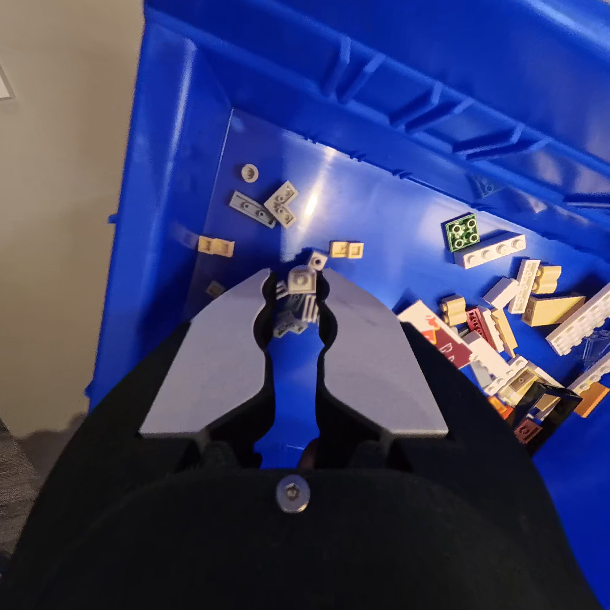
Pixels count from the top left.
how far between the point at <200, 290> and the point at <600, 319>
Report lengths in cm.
roughly 23.3cm
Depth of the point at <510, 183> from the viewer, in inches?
roughly 4.0in
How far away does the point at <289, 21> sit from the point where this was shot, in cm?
roughly 5.9cm
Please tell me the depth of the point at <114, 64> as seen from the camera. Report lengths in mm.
roughly 116mm
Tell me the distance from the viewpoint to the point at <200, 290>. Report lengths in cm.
roughly 15.6cm
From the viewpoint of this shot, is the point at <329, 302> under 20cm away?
yes
